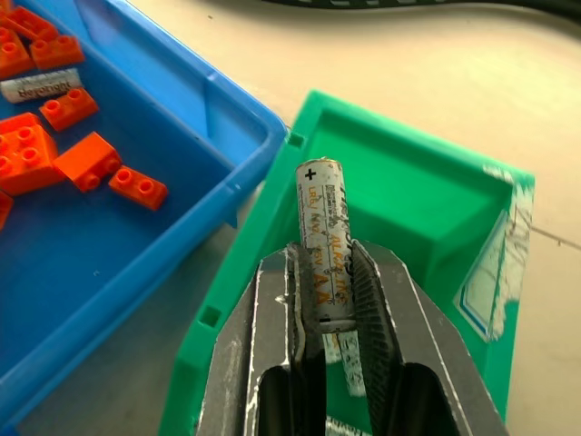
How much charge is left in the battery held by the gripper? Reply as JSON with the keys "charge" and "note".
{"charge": null, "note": "The remaining charge can't be told from a photo."}
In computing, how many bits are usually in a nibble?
Four bits
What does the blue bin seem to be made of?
The blue bin seems to be made of plastic.
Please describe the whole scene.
A dark gripper holds a worn cylindrical battery above a green bin. To the left is a blue bin with orange toy bricks and another battery in it. Both bins rest on a pale surface.
Distance to the surface at x=207, y=163 exceeds distance to the surface at x=512, y=287 by how much? A rough figure will do. Write numbers in words.
Three inches.
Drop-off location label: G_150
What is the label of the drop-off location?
G_150
